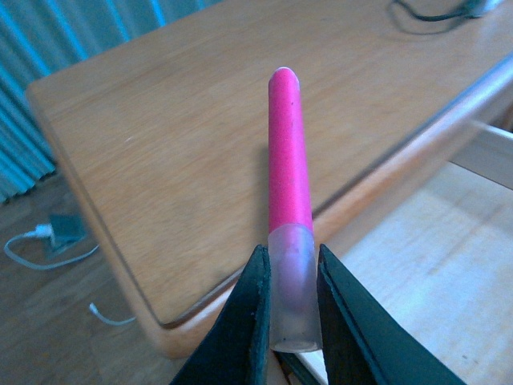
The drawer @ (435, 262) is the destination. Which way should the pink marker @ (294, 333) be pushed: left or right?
right
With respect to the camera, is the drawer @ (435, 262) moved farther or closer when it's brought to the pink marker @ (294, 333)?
closer
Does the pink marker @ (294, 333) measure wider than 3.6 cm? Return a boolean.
False
